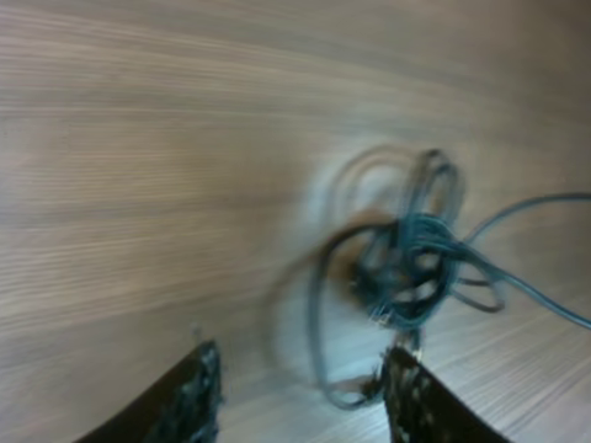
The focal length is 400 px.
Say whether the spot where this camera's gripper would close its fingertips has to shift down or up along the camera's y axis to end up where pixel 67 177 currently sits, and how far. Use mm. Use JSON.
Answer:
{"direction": "up", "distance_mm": 56}

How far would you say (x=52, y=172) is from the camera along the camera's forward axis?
19.7 centimetres

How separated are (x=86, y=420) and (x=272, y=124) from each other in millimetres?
200

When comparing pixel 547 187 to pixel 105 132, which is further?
pixel 547 187

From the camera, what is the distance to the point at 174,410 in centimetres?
6.4

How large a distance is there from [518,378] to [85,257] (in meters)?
0.499

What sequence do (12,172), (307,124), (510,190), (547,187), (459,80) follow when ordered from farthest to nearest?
(547,187) → (510,190) → (459,80) → (307,124) → (12,172)

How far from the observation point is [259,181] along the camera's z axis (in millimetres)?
259

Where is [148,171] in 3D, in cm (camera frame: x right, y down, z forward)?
(-8.0, -2.7, 22.1)

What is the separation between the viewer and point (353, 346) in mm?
316

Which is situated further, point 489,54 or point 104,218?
point 489,54

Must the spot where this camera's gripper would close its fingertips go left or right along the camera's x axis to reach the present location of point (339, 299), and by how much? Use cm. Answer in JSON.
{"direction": "right", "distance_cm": 3.1}

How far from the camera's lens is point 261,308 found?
0.878 feet

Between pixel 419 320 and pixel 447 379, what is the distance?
101 millimetres

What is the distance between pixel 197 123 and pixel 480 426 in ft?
0.703

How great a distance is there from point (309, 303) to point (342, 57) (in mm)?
181

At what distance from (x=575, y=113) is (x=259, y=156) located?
47.5cm

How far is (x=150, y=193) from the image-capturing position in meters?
0.223

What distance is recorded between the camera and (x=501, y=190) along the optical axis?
0.422 m

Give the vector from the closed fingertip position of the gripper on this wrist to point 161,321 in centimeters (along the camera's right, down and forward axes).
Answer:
(-7.9, 2.4, 13.6)

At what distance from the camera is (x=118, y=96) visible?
8.29 inches

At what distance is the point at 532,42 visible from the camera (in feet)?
1.426

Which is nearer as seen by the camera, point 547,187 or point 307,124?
point 307,124

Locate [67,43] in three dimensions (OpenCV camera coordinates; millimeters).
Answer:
(-111, -86, 196)

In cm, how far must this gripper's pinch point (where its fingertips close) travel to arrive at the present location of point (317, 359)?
21.4

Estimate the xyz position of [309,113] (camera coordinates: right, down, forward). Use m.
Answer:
(0.010, -0.075, 0.277)

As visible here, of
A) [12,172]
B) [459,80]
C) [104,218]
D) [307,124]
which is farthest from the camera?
[459,80]
